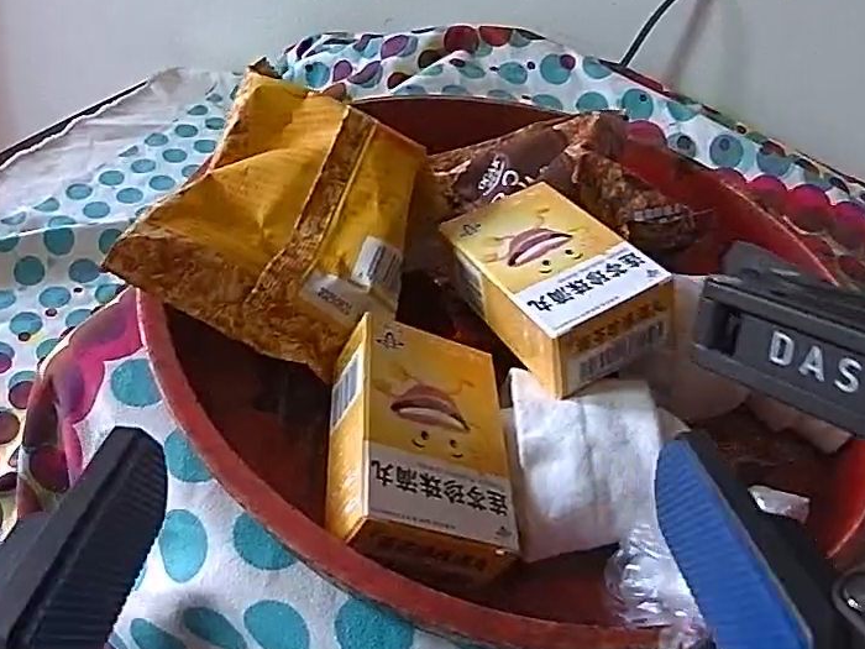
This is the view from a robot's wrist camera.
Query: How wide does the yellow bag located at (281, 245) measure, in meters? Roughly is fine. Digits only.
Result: 0.09
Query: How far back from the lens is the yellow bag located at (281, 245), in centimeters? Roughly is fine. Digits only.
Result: 28
